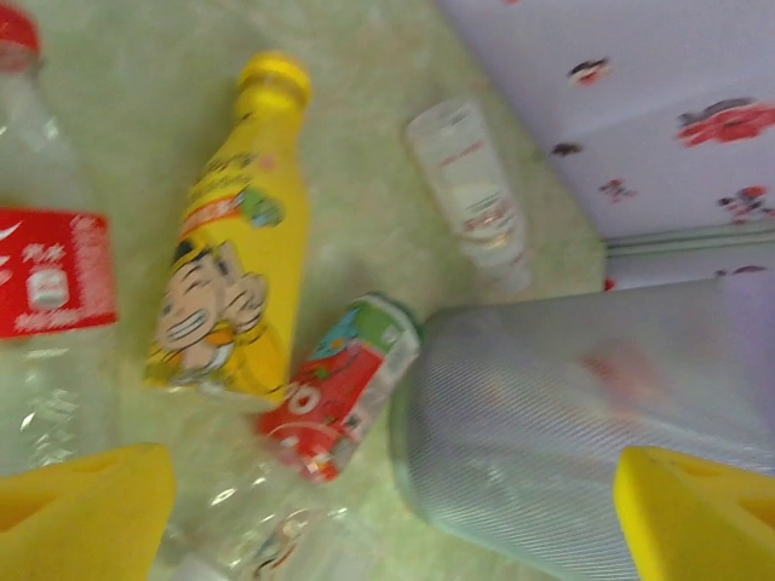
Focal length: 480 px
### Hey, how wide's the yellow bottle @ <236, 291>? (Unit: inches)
roughly 2.4 in

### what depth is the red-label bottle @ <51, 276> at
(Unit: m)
It's roughly 0.171 m from the lens.

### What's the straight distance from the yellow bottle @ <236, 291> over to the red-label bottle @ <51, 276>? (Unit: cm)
Somewhere around 7.2 cm.

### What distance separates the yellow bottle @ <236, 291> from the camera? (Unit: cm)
It's about 22.1 cm away.

